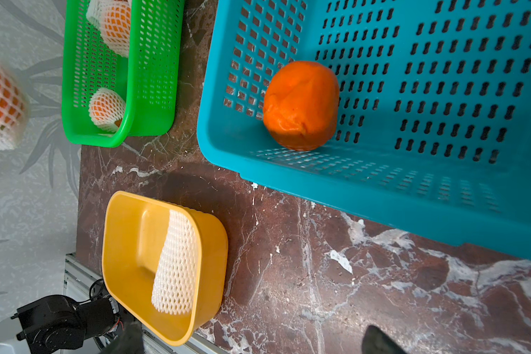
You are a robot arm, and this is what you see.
(1) Splitting the image down the middle and listing items per half, on which half's list, left or right, does the blue basket at (459,156) appear?
Solution: Right
(2) In the picture, is moving to the yellow tray at (136,217) from the centre a move away from or towards the right edge?
Solution: Away from
